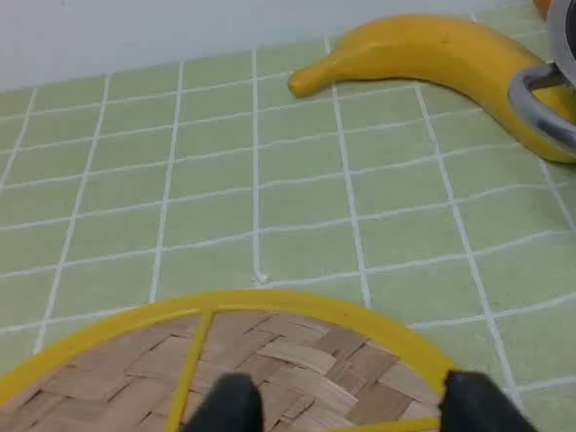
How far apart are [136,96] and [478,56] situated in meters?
0.207

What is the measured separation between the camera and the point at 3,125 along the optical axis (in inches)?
20.74

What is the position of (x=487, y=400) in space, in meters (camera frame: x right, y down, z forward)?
(0.024, 0.022, 0.104)

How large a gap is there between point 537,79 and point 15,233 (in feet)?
0.841

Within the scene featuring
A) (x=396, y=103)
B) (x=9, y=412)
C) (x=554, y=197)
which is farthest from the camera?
(x=396, y=103)

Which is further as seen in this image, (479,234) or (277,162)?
(277,162)

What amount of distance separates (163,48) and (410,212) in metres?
0.223

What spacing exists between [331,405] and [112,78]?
0.310 metres

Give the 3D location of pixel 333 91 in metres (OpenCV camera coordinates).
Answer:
(0.026, -0.071, 0.503)

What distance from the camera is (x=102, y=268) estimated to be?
40.7 centimetres

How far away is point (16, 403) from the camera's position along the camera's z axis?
341 mm

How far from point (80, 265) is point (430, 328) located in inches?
6.51

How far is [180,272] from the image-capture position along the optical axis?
0.397 m

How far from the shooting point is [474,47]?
44.6 centimetres

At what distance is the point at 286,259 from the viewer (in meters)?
0.393

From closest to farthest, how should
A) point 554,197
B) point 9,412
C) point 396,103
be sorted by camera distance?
point 9,412, point 554,197, point 396,103

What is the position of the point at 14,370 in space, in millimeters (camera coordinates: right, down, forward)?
(-108, 61, 356)

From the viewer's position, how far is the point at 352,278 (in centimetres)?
37.6

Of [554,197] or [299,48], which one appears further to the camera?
[299,48]

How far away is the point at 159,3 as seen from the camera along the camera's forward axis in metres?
0.532

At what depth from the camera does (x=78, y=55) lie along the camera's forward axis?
0.550 meters

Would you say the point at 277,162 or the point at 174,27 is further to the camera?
the point at 174,27

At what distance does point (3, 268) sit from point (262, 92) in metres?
0.180
